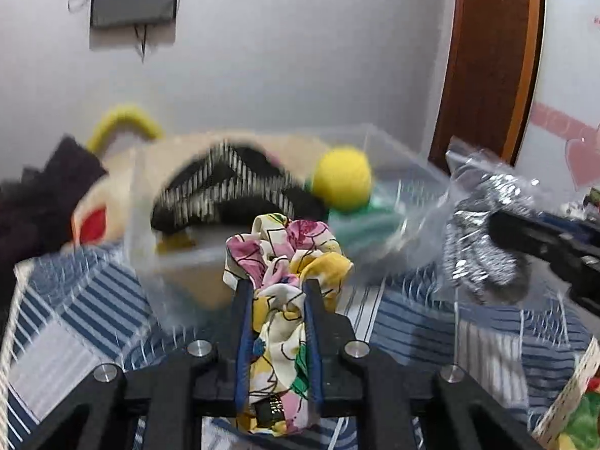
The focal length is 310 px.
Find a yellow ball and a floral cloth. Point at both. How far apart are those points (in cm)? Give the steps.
Yellow ball: at (343, 175), depth: about 22.6 cm
Floral cloth: at (283, 252), depth: about 12.8 cm
Offset across the image: about 6.3 cm
Depth offset = 22.6 - 12.8 = 9.8 cm
Total distance = sqrt(offset across the image^2 + depth offset^2) = sqrt(6.3^2 + 9.8^2) = 11.7 cm
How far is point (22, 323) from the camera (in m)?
0.177
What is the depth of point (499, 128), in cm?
157.4
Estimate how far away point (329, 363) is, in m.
0.073
